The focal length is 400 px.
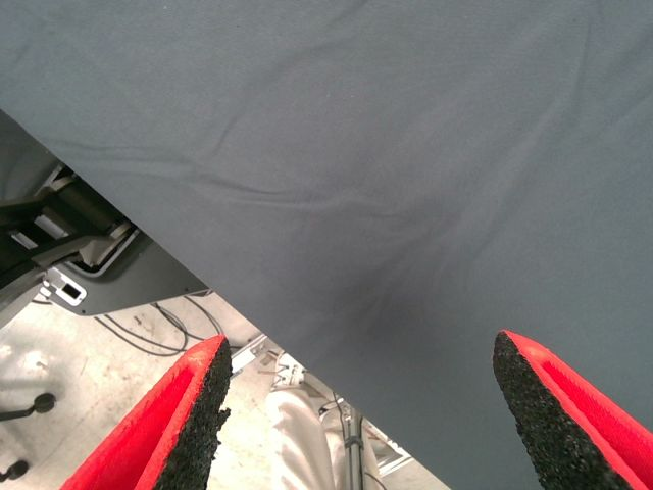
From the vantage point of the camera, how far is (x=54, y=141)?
0.832ft

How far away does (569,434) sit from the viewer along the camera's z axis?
6.9 cm

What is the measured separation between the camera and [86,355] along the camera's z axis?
1.433 m

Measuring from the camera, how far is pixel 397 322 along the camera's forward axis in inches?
11.90

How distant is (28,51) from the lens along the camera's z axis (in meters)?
0.233

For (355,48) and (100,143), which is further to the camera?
(100,143)

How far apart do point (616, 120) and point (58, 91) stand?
353 millimetres

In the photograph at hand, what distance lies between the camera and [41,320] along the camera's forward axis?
4.532 feet

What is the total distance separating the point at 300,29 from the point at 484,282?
21.1cm

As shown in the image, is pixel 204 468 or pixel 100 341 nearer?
pixel 204 468

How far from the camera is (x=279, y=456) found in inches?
44.61

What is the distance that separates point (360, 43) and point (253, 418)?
1539 millimetres

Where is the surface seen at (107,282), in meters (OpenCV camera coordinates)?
(-0.520, 0.072, 0.922)

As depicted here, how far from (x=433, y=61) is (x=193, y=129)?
154mm

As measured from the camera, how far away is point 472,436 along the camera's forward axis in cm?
34.4

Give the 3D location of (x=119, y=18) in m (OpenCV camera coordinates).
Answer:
(-0.121, -0.136, 0.226)

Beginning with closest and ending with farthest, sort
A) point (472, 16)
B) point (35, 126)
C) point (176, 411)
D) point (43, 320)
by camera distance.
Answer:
point (176, 411)
point (472, 16)
point (35, 126)
point (43, 320)

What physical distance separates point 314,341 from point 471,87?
8.25 inches

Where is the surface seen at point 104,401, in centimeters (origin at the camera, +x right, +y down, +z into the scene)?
(-86.7, 58.1, 150.9)

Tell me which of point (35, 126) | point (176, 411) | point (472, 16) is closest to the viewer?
point (176, 411)

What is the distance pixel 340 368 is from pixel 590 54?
0.892 ft

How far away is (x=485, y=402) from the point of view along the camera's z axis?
330 mm
